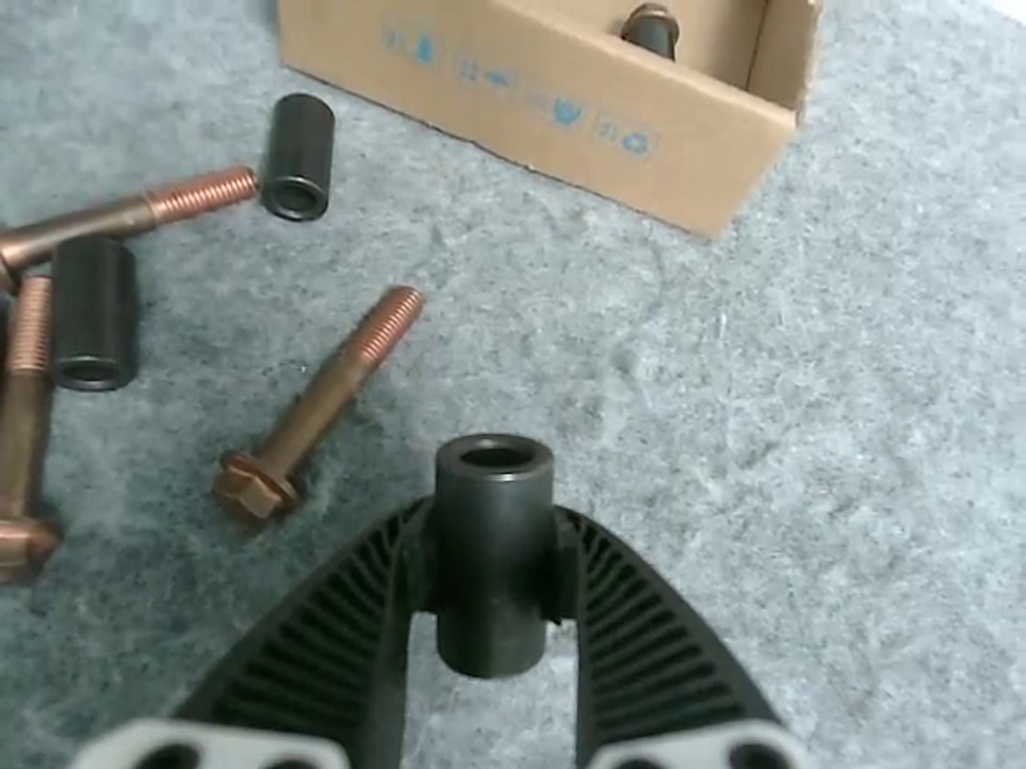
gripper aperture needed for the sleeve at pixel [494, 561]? Around 2.0 centimeters, I'd say.
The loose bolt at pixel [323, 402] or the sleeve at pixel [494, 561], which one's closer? The sleeve is nearer the lens.
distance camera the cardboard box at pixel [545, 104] Roughly 21.0 centimeters.
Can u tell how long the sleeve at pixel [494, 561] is Estimated 4.1 centimeters.
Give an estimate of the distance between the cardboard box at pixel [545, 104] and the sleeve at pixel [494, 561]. Close to 14.5 centimeters.
